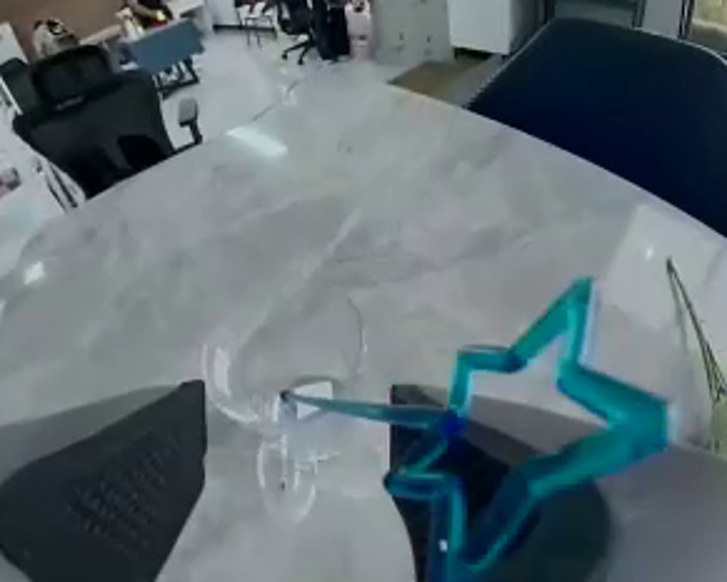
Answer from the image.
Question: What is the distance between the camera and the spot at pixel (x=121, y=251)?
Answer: Roughly 40.3 cm.

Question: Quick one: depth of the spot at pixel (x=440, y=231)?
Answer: Roughly 38.0 cm.

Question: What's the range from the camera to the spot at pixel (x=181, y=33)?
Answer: Roughly 327.2 cm.

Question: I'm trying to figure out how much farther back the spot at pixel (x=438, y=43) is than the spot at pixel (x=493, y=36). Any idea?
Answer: Roughly 42.7 cm.

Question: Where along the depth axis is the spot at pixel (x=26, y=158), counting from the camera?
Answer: Roughly 92.4 cm.

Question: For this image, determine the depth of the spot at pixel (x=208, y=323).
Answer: Roughly 33.4 cm.

